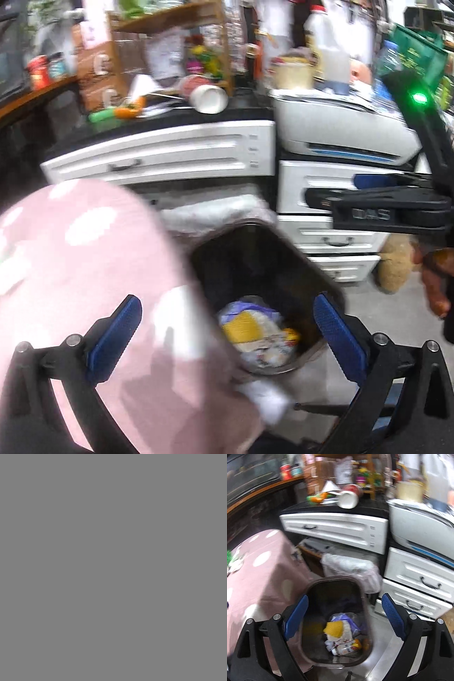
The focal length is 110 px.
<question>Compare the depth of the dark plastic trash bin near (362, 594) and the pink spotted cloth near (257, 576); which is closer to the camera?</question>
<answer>pink spotted cloth</answer>
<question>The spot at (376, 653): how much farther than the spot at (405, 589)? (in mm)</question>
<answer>110</answer>
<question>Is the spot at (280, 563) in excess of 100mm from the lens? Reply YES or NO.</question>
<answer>YES.</answer>
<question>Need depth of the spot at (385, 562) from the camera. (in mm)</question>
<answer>441</answer>
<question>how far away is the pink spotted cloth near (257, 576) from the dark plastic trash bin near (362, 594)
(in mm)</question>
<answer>306</answer>
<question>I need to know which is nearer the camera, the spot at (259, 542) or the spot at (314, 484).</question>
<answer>spot at (259, 542)</answer>
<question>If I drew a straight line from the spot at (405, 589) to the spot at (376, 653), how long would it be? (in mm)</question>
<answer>518</answer>
